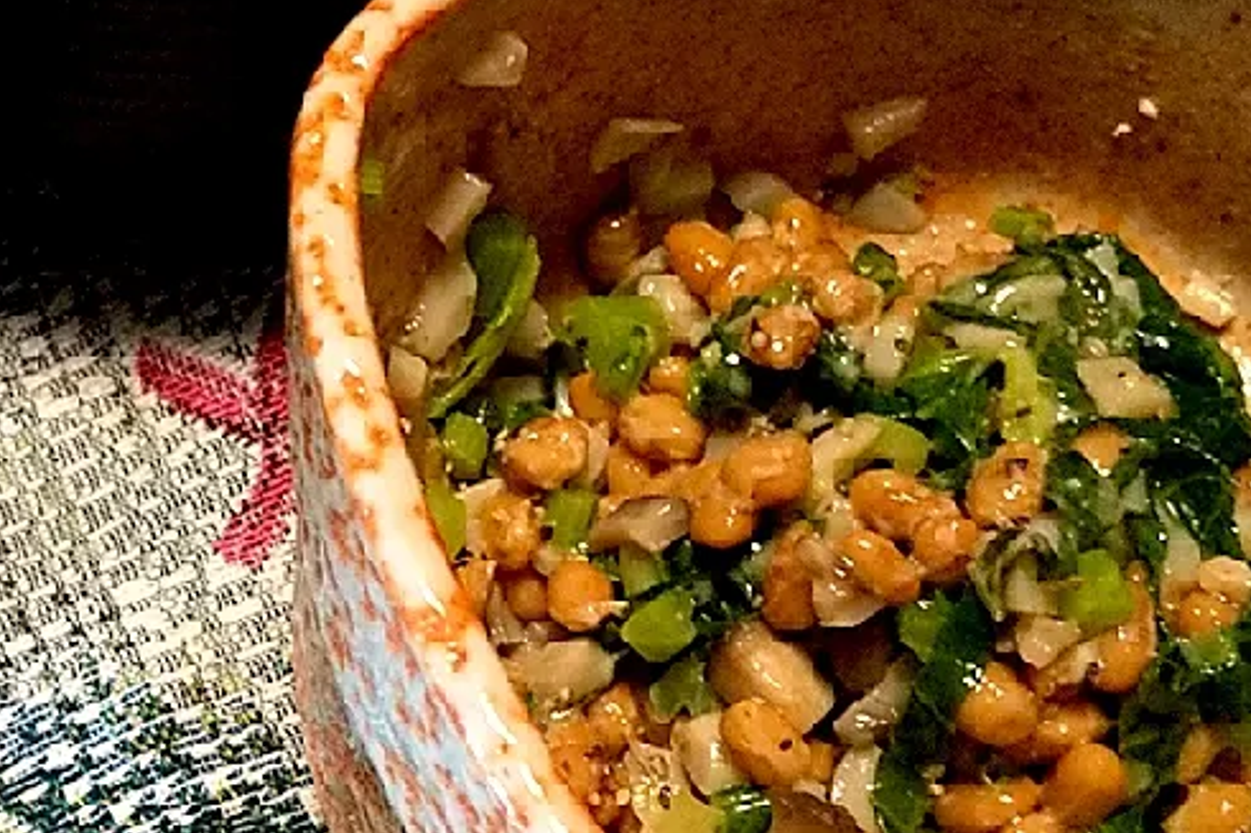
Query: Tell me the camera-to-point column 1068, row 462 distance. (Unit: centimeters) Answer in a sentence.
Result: The range from the camera to point column 1068, row 462 is 31.4 cm.
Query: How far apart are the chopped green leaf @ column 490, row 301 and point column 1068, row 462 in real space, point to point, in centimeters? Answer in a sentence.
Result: A string stretched from the chopped green leaf @ column 490, row 301 to point column 1068, row 462 would measure 5.2 cm.
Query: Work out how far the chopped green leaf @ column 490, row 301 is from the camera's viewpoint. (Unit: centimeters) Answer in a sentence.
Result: From the lens, the chopped green leaf @ column 490, row 301 is about 32.9 cm away.
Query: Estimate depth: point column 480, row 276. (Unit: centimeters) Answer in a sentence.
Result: The range from the camera to point column 480, row 276 is 32.8 cm.
